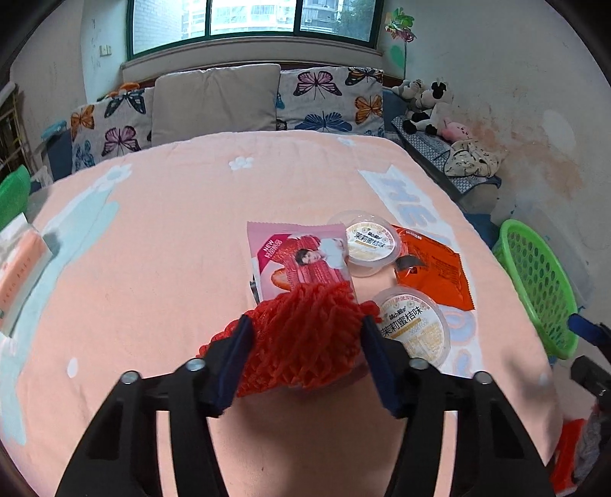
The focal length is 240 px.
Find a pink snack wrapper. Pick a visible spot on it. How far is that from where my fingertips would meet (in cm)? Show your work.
Where the fingertips would meet: at (304, 321), depth ≈ 13.1 cm
Pink snack wrapper: at (289, 256), depth ≈ 15.4 cm
Forward = object depth - fingertip depth = 15.4 - 13.1 = 2.3 cm
Right of the fingertips ≈ -0.9 cm
Down from the fingertips ≈ -3.7 cm
Total distance = √(forward² + right² + down²) = √(2.3² + (-0.9)² + (-3.7)²) = 4.4 cm
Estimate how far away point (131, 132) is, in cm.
72.0
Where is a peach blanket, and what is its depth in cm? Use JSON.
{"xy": [149, 271], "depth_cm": 19.4}
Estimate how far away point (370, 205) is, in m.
0.288
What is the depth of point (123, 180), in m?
0.298
